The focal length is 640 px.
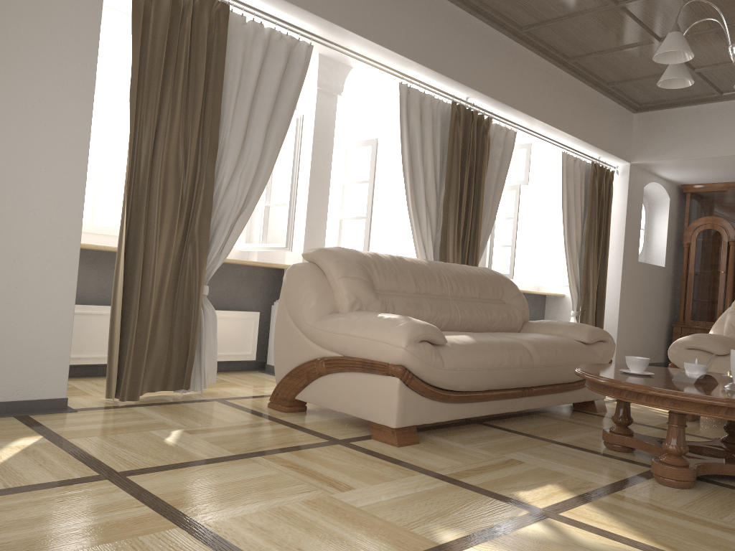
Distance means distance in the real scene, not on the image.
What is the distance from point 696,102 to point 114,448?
647cm

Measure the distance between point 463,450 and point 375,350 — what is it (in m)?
0.59

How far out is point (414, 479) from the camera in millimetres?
2317

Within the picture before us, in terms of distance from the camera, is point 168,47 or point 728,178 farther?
point 728,178

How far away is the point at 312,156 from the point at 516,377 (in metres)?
2.20

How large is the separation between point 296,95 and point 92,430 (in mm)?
2325

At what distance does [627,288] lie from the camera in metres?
7.15

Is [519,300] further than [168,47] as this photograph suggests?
Yes

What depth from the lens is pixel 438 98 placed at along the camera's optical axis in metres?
5.29

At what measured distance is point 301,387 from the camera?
10.6ft

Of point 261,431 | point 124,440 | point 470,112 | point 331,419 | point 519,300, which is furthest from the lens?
point 470,112

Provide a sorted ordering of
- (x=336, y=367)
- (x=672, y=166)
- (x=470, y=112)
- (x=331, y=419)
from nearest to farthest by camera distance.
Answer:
(x=336, y=367)
(x=331, y=419)
(x=470, y=112)
(x=672, y=166)

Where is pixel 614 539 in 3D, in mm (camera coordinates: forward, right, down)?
(1887, 731, 782)

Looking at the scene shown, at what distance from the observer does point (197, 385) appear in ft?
11.9

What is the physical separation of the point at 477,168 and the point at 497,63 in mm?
861

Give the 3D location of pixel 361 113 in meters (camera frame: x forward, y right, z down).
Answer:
(5.11, -0.05, -1.30)

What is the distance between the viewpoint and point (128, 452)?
2.36 meters

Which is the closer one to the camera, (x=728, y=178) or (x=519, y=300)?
(x=519, y=300)

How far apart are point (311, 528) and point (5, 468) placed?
1058mm

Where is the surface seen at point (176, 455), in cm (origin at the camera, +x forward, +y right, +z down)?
(236, -71, 67)

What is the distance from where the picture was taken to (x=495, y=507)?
208cm

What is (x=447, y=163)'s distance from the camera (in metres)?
4.98

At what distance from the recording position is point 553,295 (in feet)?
23.9
